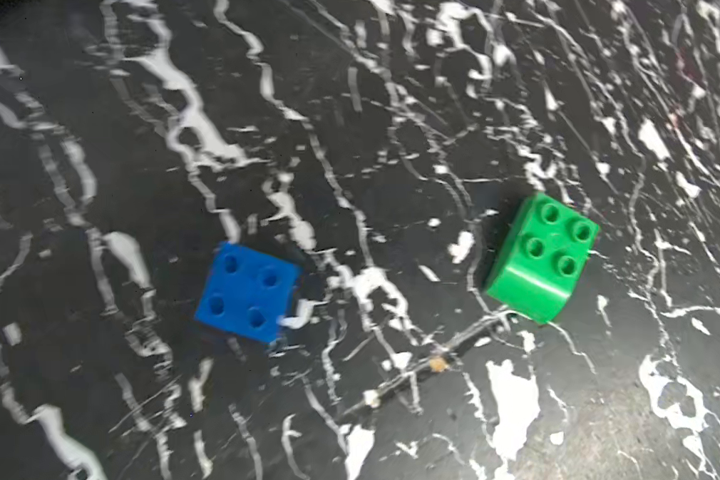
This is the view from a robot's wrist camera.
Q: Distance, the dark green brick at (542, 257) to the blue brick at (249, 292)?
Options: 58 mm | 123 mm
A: 123 mm
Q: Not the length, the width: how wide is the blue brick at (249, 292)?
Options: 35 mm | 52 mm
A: 35 mm
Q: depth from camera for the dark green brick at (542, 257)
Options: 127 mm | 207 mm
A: 207 mm
